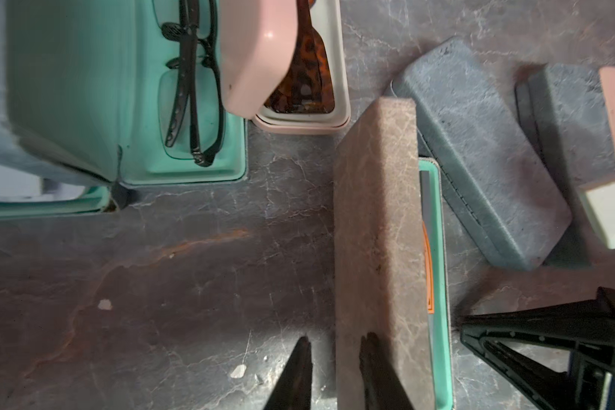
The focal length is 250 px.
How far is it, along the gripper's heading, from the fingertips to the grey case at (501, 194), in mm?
100 mm
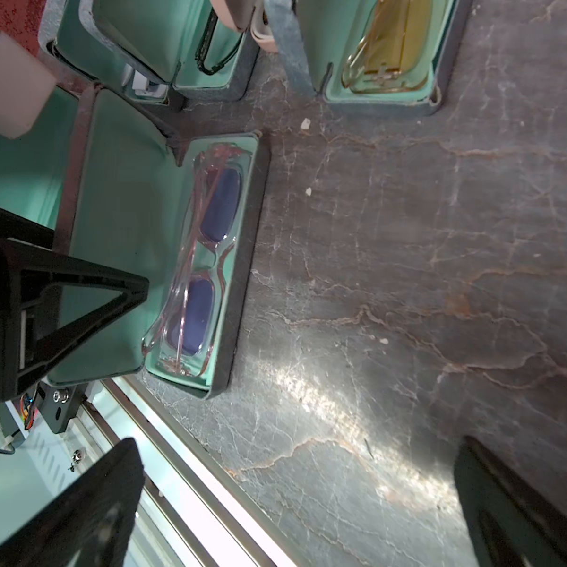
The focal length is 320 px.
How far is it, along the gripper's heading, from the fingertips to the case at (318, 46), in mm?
137 mm
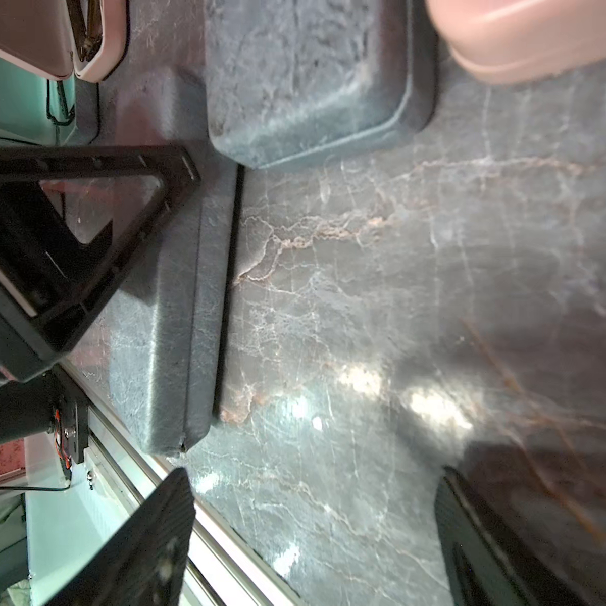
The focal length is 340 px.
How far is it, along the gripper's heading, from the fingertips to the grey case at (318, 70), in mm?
36 mm
